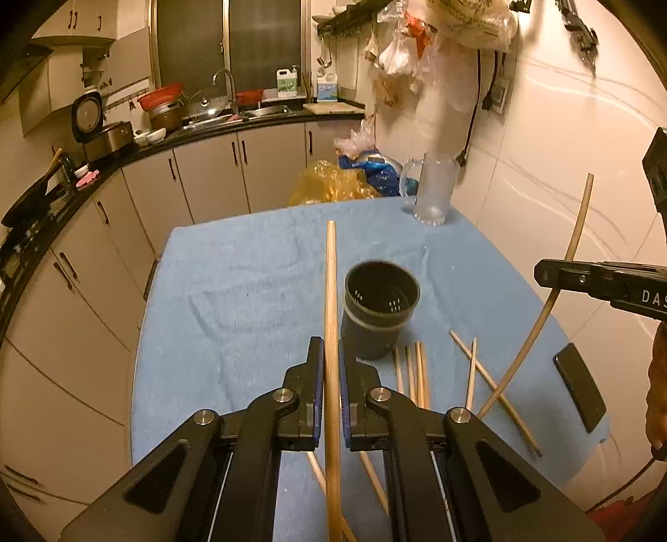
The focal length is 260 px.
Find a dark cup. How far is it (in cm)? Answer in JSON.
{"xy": [380, 292], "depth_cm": 30.4}
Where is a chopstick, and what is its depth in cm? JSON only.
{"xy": [503, 400], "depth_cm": 24.9}
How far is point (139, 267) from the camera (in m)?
1.190
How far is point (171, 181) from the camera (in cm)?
115.5
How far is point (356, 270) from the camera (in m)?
0.281
